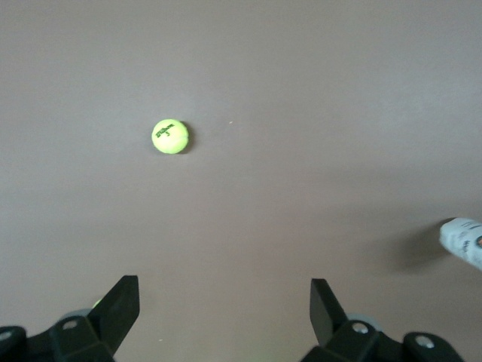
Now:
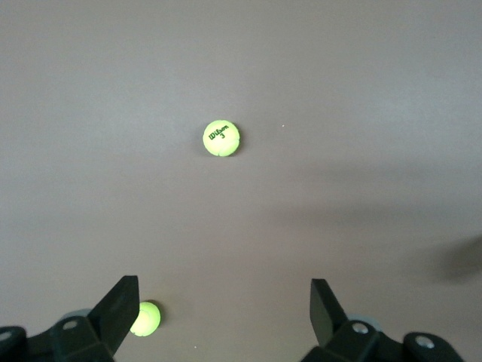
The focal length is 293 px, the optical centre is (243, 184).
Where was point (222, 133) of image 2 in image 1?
[167, 131]
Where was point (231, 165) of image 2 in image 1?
[182, 162]
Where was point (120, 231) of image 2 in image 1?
[84, 229]
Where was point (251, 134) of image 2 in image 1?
[201, 132]
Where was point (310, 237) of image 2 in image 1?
[264, 230]
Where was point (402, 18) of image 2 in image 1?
[340, 12]
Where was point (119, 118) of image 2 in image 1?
[78, 121]
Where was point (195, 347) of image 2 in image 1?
[161, 340]
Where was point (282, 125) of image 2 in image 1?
[230, 122]
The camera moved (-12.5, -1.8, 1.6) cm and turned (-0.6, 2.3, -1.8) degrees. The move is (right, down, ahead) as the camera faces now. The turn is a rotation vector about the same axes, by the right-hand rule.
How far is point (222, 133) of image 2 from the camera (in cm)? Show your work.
Same point in image 1: (167, 131)
Lens distortion: small
Without the rotation = (167, 131) rotated by (0.6, -2.3, 1.8) degrees = (156, 125)
Disparity in x = 156 - 222 = -66 px
Pixels from centre = 156 - 243 = -87 px
Depth = (focal length * move right - pixels from centre * move ahead) / disparity = (293 * (-12.5) - (-87) * 1.6) / (-66) = (-3662.5 - (-139.2)) / (-66) = -3523.3 / (-66) = 53.4 cm
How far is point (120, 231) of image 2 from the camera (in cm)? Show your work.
Same point in image 1: (84, 229)
Lens distortion: small
Without the rotation = (84, 229) rotated by (0.6, -2.3, 1.8) degrees = (67, 222)
Disparity in x = 67 - 120 = -53 px
Pixels from centre = 67 - 243 = -176 px
Depth = (focal length * move right - pixels from centre * move ahead) / disparity = (293 * (-12.5) - (-176) * 1.6) / (-53) = (-3662.5 - (-281.6)) / (-53) = -3380.9 / (-53) = 63.8 cm
